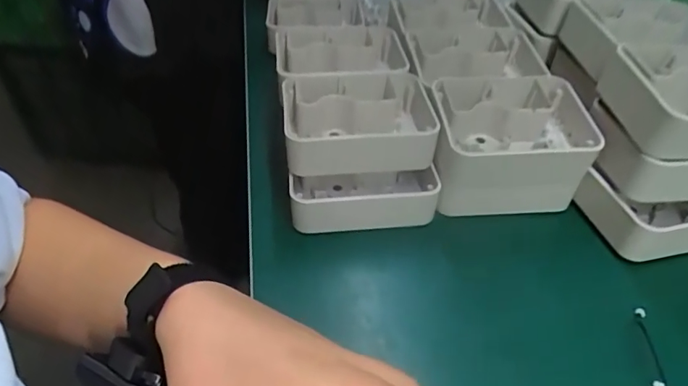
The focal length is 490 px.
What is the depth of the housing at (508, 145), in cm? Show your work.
Edge pixels: (436, 143), (604, 143)
True size ≈ 15.4 cm
Size in pixels = 604 - 436 = 168 px
Depth = focal length × true size / size in pixels = 490 × 15.4 / 168 = 44.9 cm
